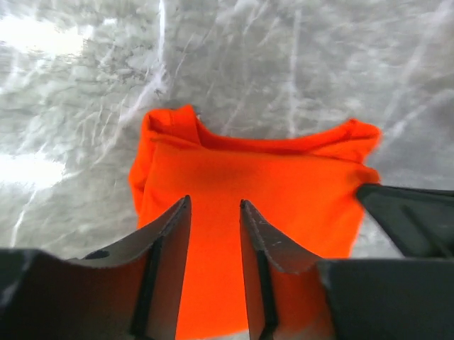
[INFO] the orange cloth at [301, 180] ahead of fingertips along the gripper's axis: 7.2 cm
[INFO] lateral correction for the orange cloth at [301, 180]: right
